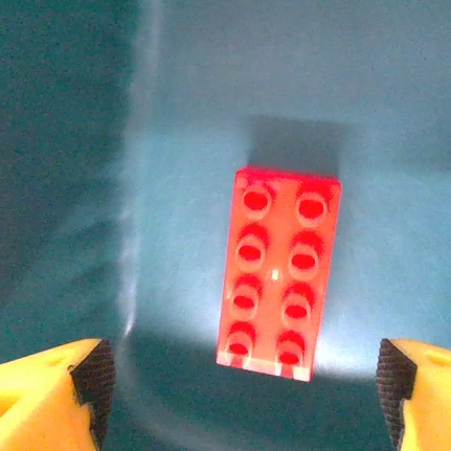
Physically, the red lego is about 2.5 in in length.
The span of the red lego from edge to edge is 1.2 in.
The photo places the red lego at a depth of 4.8 in.
